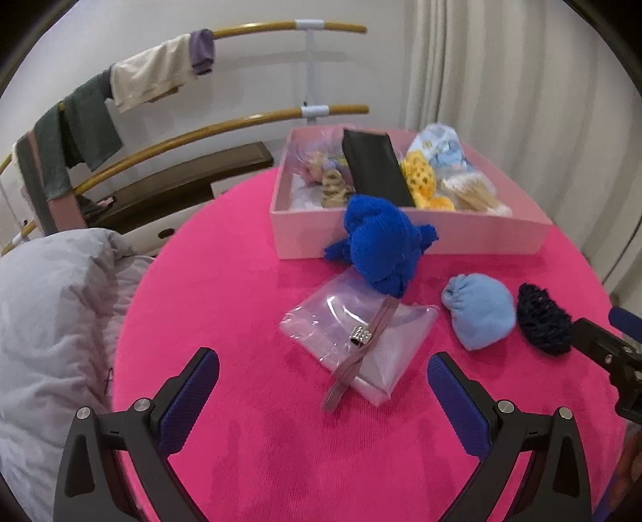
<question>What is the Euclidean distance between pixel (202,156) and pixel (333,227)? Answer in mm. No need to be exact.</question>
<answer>About 1377 mm.</answer>
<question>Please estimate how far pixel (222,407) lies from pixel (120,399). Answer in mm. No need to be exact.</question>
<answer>About 90 mm.</answer>
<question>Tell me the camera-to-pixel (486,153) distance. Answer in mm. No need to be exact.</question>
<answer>About 930 mm.</answer>
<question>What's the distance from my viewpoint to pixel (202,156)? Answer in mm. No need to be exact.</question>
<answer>About 1225 mm.</answer>
